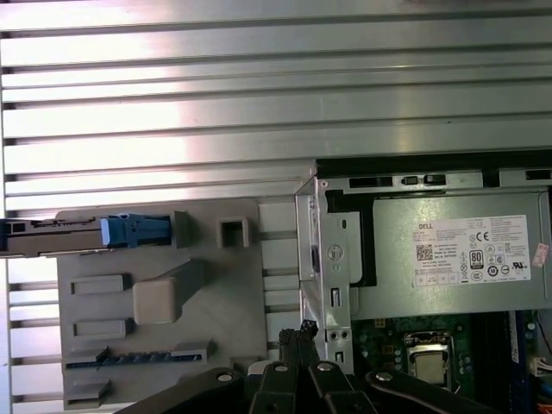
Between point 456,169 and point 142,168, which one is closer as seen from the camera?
point 456,169

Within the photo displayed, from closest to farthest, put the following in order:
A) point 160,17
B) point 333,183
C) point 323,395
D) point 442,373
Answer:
point 323,395, point 333,183, point 442,373, point 160,17

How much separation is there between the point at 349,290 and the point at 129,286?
25.0 cm

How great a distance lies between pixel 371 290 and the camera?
0.215 metres

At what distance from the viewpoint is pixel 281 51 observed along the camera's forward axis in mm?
378

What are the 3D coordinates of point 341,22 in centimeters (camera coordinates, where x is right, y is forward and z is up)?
(7.3, 38.0, 21.1)

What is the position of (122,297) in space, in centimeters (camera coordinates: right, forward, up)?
(-16.3, 35.8, -9.2)

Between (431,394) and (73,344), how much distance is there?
374 millimetres

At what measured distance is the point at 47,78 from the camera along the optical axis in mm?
373

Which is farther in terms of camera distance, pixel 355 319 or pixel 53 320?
pixel 53 320

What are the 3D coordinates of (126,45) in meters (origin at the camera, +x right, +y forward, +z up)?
(-0.166, 0.375, 0.184)

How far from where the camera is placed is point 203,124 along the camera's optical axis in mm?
375

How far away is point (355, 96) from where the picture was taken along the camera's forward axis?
37.9 cm

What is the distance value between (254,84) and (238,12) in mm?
84

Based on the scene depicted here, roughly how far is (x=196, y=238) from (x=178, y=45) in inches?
8.46

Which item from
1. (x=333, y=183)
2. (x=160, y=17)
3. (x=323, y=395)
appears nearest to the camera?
(x=323, y=395)

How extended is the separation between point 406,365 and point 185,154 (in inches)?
12.70

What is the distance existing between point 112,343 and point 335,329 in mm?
268

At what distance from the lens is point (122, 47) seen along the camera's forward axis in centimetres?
37.5

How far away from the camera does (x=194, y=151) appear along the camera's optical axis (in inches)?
14.72

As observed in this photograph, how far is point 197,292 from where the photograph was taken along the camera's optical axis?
0.362 meters

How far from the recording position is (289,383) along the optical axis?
0.334 feet

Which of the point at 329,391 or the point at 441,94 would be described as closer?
the point at 329,391
